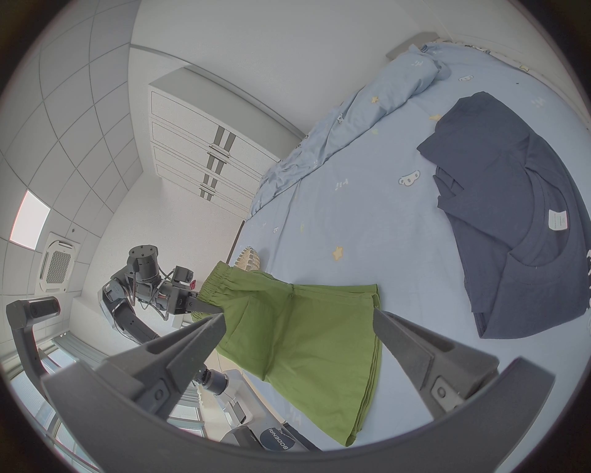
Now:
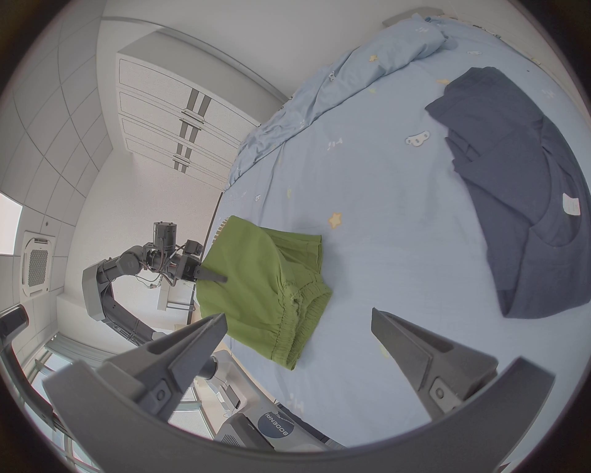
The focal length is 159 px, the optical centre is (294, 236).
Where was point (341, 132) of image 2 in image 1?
[347, 173]
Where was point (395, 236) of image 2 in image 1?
[386, 267]
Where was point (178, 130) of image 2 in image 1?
[205, 162]
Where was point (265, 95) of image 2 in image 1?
[284, 133]
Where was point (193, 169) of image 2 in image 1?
[218, 198]
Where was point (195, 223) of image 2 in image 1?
[218, 248]
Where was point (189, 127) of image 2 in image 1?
[216, 160]
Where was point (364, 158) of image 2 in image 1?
[364, 198]
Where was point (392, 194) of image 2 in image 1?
[385, 231]
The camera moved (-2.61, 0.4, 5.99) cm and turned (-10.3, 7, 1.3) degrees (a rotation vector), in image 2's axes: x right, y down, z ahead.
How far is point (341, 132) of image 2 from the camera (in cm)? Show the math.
Match in image 1: (347, 173)
Lens distortion: too large to triangulate
Depth by eye ≈ 40.2 cm
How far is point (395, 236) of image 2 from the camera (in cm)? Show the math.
Match in image 1: (386, 267)
Lens distortion: too large to triangulate
Depth by eye ≈ 22.5 cm
